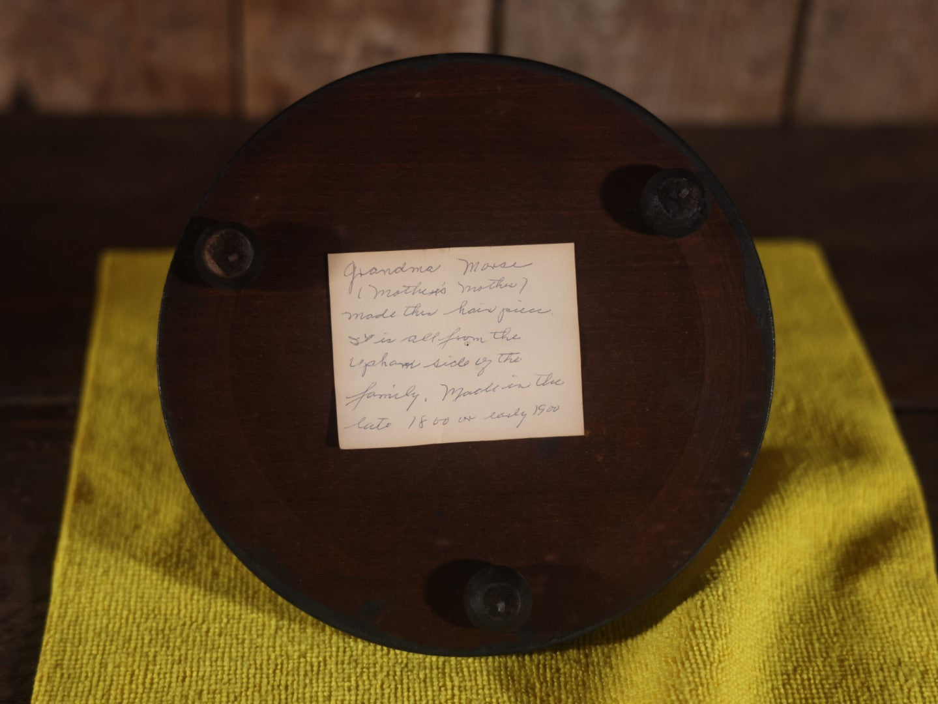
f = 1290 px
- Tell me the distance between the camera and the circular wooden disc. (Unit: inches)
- About 20.9 in
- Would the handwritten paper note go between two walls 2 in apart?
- No
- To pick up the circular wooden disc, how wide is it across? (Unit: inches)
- About 9.8 in
